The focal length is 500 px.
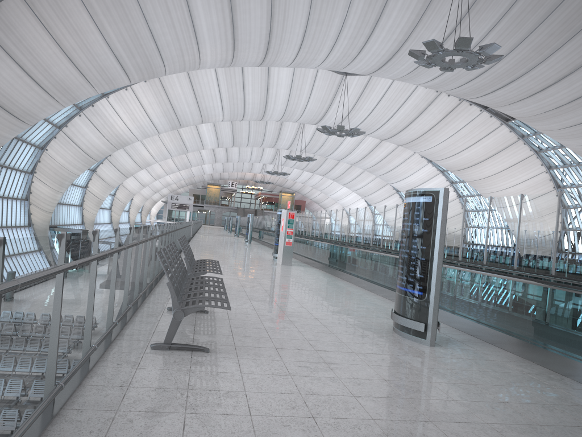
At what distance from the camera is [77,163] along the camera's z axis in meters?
44.1

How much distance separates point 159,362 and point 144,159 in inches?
2406

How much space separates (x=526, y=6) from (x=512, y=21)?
105 cm

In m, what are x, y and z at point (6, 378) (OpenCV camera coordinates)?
(-1.37, 0.77, 2.43)

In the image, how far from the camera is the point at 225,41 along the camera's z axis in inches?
1089

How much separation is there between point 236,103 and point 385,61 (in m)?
17.3

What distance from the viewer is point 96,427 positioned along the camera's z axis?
286 centimetres

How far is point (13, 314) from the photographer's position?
244 centimetres

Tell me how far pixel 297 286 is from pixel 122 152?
53.4 meters

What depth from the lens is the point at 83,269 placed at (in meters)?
3.81

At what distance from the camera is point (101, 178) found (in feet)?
199

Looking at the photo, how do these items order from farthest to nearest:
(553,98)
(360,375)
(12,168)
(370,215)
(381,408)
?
1. (12,168)
2. (553,98)
3. (370,215)
4. (360,375)
5. (381,408)

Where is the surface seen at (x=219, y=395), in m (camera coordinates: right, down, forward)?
(-0.51, 1.25, 3.58)

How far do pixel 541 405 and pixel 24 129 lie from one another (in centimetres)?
3130

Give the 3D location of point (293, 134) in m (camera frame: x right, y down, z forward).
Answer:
(0.32, -10.49, 63.07)

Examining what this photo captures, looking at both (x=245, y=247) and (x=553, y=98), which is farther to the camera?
(x=553, y=98)

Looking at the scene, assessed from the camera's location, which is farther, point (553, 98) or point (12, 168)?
point (12, 168)

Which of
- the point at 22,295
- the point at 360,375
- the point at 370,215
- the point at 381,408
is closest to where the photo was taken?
the point at 22,295

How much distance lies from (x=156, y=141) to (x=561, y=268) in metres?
57.1

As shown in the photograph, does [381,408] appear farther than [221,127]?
No

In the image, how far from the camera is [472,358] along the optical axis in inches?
217

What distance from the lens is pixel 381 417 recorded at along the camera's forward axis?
3.44m

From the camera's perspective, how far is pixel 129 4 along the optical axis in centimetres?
2358
